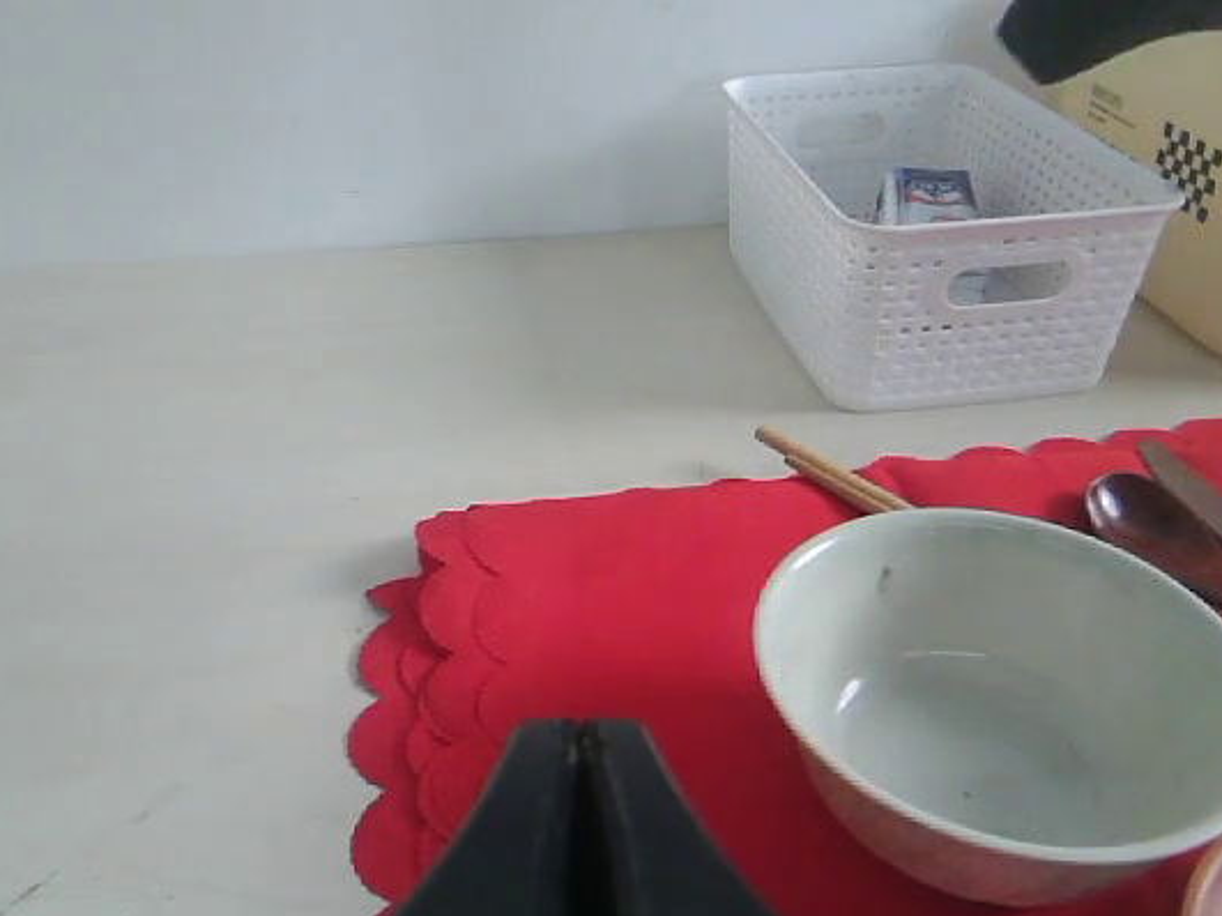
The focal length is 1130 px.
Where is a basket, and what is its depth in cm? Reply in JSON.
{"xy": [852, 288], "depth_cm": 46.5}
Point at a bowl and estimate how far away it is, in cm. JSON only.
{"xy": [1027, 719], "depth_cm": 34.7}
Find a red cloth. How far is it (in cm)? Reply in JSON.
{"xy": [583, 608], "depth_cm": 38.8}
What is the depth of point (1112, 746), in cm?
32.8
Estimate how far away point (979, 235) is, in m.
0.450
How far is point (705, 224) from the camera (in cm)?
67.7
